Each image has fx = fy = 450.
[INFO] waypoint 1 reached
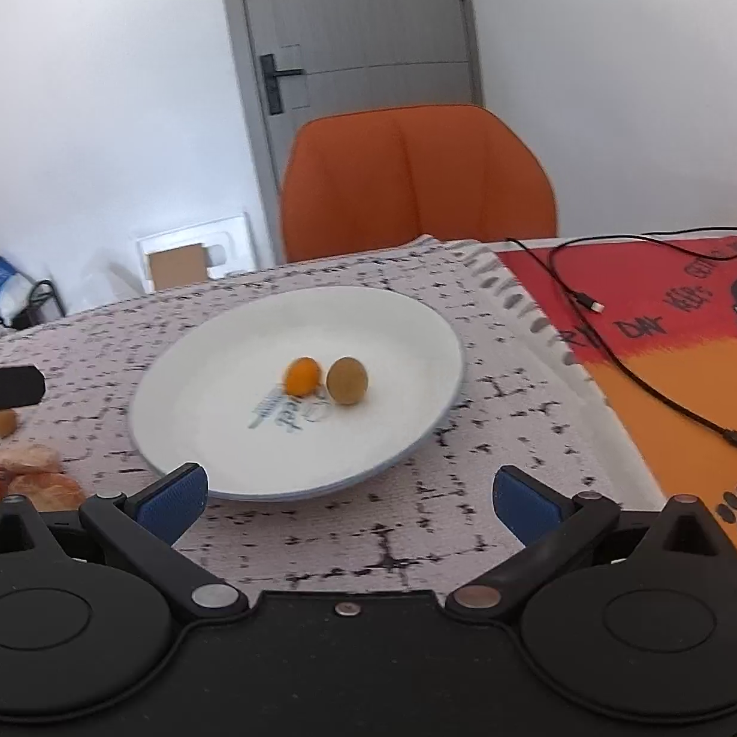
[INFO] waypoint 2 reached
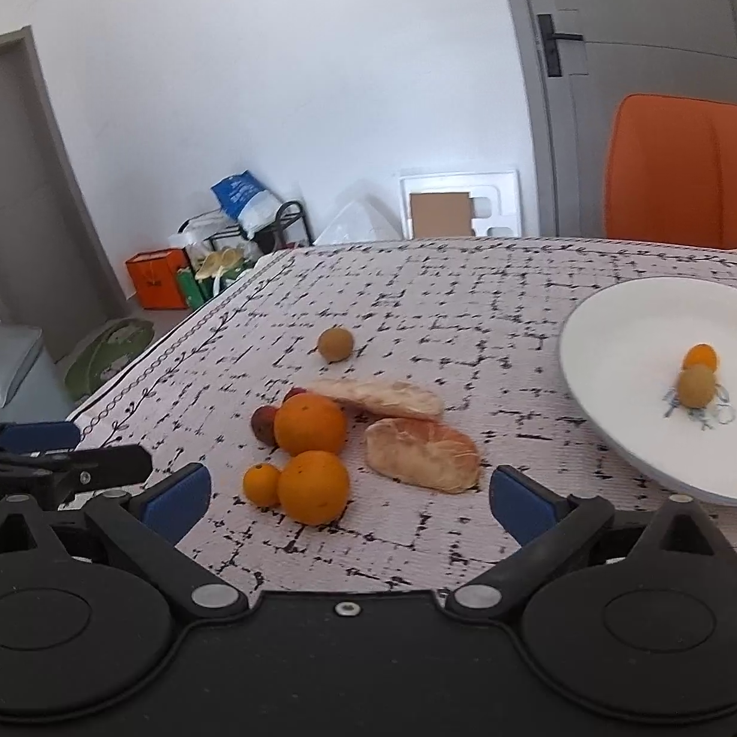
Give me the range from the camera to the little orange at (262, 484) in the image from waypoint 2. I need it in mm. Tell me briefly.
Approximately 234 mm.
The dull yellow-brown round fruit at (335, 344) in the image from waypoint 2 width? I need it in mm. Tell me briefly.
29 mm or so.
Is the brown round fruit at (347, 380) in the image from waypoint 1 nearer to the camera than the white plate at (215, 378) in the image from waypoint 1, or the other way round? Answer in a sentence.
The brown round fruit is closer.
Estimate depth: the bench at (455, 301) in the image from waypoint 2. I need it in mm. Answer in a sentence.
The depth is 373 mm.
